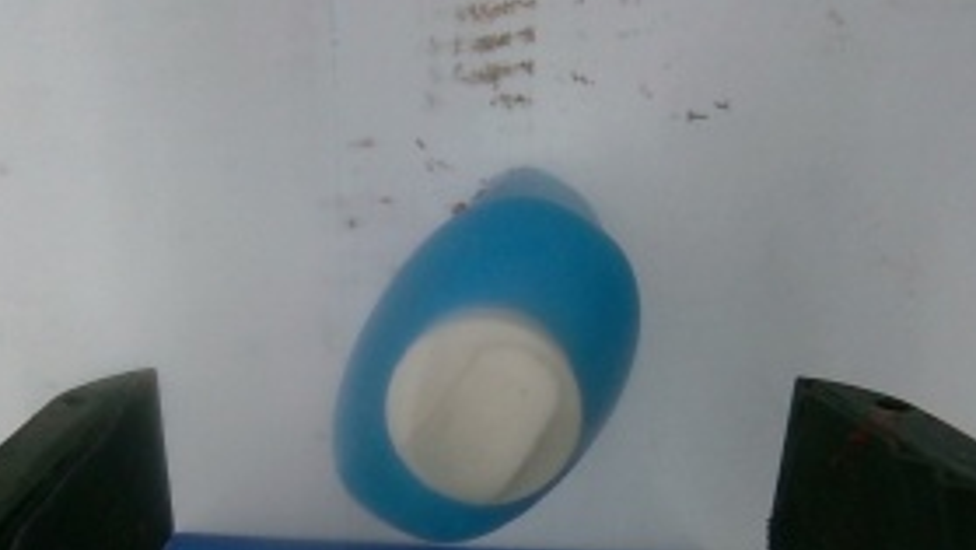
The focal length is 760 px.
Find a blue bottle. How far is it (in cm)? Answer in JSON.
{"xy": [491, 355], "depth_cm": 12.0}
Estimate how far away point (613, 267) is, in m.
0.151
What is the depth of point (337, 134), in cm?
30.6
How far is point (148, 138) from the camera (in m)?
0.318
